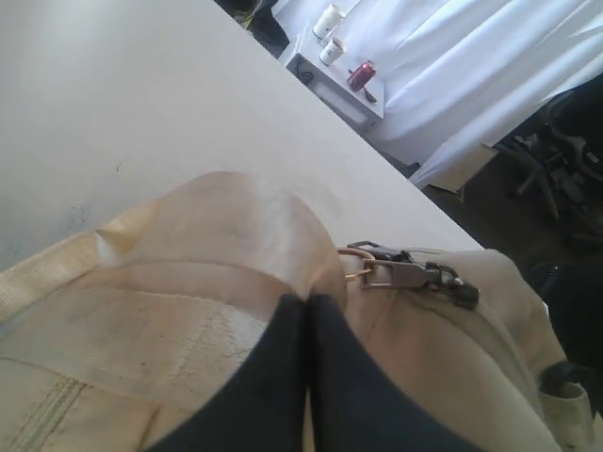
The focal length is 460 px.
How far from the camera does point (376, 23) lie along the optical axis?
2480 millimetres

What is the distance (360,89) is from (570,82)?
3.168 feet

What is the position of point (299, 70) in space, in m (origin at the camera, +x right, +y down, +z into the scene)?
(-0.005, -0.679, 2.338)

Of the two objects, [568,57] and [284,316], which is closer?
[284,316]

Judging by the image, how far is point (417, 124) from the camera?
259.4cm

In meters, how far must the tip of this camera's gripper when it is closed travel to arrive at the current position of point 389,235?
0.410

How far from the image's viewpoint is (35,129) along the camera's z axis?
0.332 m

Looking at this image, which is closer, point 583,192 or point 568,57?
point 568,57

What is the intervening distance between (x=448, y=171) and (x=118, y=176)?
2815 mm

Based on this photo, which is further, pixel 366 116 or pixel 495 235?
pixel 495 235

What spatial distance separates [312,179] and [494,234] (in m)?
2.944

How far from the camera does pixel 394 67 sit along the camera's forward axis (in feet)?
8.553

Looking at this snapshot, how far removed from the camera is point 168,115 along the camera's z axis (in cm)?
42.2

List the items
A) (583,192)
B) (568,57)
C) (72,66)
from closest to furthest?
1. (72,66)
2. (568,57)
3. (583,192)

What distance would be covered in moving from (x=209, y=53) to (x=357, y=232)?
0.848 feet

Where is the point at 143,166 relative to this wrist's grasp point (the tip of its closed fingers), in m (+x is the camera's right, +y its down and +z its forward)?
(-0.126, -0.063, 0.250)

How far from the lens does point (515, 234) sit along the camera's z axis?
10.965ft

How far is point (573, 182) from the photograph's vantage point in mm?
4308

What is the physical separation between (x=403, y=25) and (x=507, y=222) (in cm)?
170.0

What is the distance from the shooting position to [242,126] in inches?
18.77

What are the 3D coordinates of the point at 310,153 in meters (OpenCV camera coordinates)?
(0.012, -0.058, 0.521)

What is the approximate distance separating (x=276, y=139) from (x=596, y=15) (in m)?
2.109

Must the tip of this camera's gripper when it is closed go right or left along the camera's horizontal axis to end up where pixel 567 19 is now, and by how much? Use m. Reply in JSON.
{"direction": "right", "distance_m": 1.173}

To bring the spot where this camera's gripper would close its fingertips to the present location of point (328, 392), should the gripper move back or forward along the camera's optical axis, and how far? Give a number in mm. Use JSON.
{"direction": "back", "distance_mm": 44}

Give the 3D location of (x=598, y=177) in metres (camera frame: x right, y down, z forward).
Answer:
(2.564, -0.236, 4.024)

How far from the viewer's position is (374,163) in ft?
1.942

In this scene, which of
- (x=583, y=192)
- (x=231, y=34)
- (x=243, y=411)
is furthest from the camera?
(x=583, y=192)
